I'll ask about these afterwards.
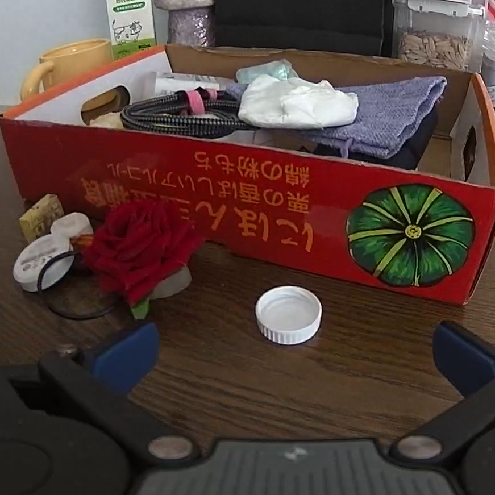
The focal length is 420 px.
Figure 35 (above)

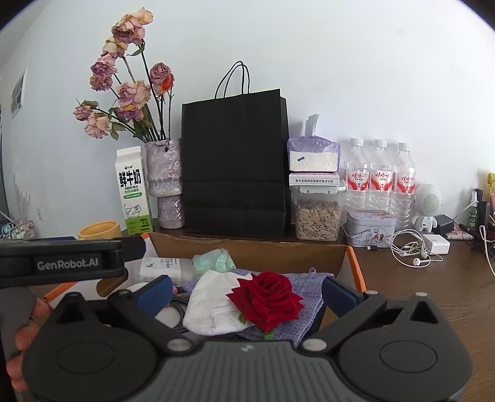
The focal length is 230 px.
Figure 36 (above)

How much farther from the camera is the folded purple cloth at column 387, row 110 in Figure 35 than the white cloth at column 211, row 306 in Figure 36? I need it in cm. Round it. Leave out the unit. 7
